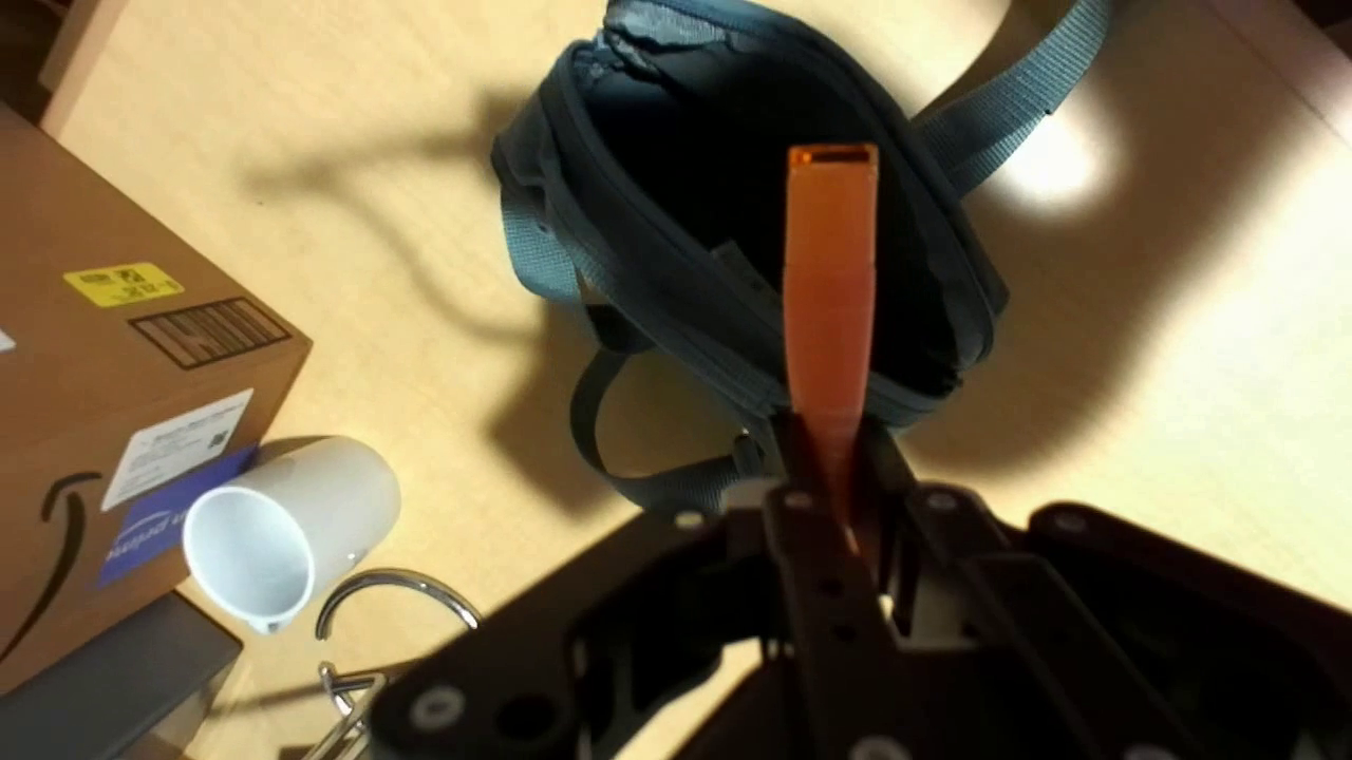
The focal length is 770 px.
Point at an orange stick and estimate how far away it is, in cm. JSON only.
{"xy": [832, 170], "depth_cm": 14.6}
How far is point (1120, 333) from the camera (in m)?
0.356
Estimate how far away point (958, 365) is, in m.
0.293
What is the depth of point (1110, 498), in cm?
37.7
